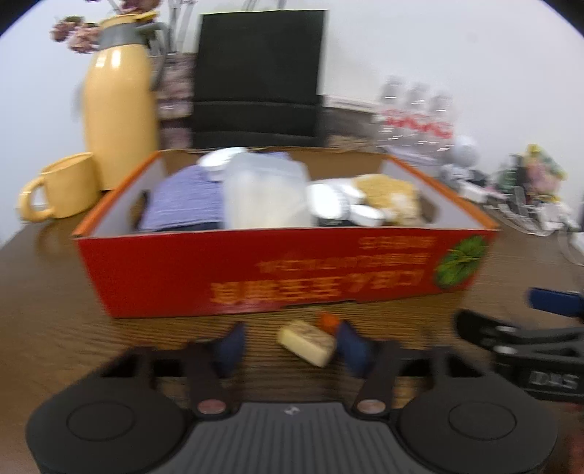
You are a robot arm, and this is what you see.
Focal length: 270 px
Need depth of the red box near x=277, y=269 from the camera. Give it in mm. Somewhere near 163 mm.
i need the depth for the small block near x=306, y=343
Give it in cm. That's 15 cm.
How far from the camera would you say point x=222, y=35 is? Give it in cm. Roughly 36 cm from the viewpoint.
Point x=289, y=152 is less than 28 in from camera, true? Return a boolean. True
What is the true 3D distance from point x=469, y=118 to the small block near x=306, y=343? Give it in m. I'd say 0.69 m.
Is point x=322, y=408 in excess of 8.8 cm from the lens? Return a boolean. False
